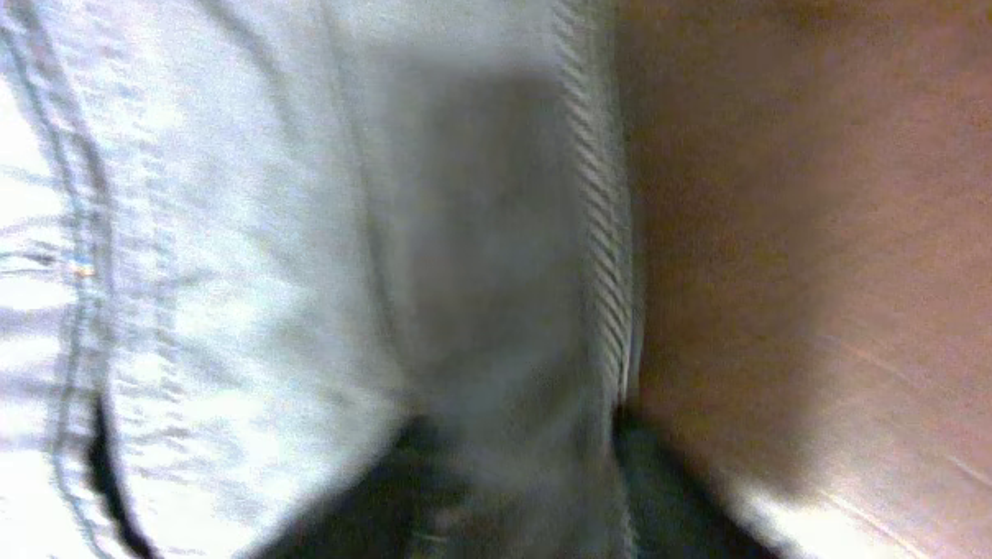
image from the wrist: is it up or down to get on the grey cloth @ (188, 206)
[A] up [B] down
A
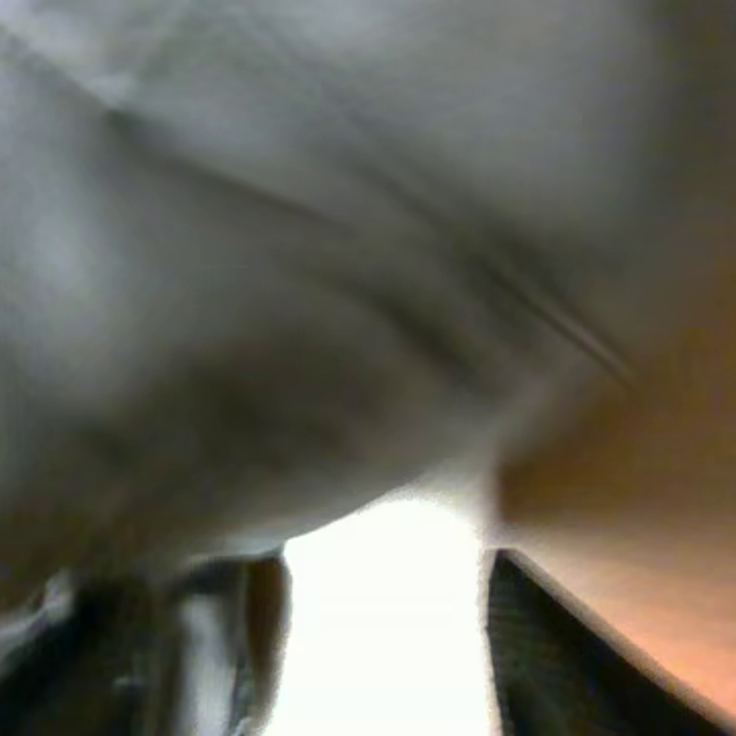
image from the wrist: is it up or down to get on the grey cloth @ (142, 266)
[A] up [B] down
A
